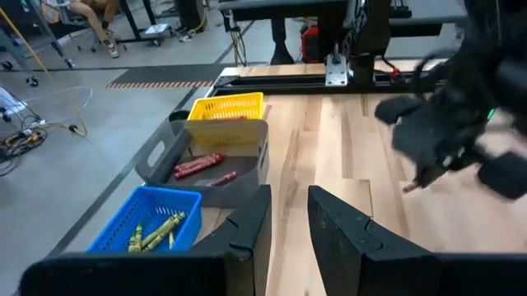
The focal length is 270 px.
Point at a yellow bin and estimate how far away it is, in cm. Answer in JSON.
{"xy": [212, 131], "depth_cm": 51.0}
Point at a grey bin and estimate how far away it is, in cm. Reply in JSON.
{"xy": [163, 152], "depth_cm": 47.6}
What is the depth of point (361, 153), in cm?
48.0
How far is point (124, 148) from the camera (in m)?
2.083
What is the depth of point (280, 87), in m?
0.672
